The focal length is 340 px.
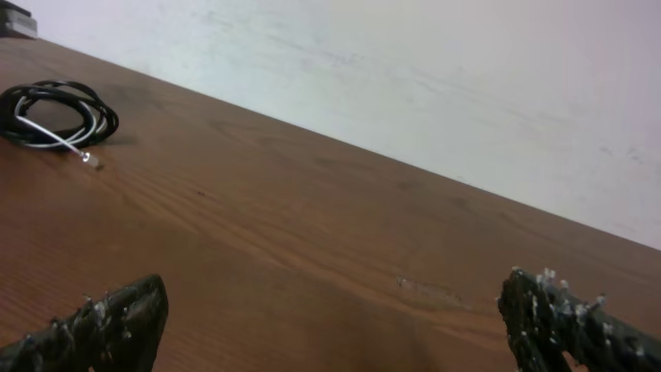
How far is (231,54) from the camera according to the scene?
25.42 inches

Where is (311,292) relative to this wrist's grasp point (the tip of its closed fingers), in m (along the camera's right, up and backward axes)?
(-0.015, -0.070, -0.229)

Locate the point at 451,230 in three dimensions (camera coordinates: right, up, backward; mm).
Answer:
(179, -67, -483)

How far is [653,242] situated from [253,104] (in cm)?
78.7

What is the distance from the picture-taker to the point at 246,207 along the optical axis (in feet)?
1.349

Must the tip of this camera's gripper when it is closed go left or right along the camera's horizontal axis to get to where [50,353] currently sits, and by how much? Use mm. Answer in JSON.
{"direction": "left", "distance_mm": 52}

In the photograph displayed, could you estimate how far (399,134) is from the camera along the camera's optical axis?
629 millimetres

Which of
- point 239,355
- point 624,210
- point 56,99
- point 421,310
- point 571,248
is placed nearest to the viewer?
point 239,355

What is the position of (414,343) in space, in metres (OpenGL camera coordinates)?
(0.079, -0.145, -0.303)

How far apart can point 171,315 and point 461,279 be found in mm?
311

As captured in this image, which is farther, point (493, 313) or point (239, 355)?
point (493, 313)

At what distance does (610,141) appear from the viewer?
21.43 inches

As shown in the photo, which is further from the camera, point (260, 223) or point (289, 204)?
point (289, 204)

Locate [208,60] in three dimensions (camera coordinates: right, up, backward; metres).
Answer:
(-0.237, 0.247, -0.663)

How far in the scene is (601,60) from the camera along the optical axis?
501 millimetres

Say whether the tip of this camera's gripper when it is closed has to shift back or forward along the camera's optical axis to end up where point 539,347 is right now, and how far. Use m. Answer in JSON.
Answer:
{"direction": "back", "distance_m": 0.020}

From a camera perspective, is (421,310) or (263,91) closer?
(421,310)

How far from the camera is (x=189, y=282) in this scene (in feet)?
0.978

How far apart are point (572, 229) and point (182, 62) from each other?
31.52 inches

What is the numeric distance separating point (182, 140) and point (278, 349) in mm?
365

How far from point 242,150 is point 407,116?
0.300m

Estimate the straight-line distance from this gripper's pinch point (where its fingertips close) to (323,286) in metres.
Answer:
0.248

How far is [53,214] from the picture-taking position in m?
0.319

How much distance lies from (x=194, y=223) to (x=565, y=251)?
21.07 inches

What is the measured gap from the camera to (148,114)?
21.93 inches

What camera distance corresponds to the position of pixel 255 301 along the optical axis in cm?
30.0

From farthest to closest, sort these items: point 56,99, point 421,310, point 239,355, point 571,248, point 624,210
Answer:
point 624,210 > point 571,248 > point 56,99 > point 421,310 > point 239,355
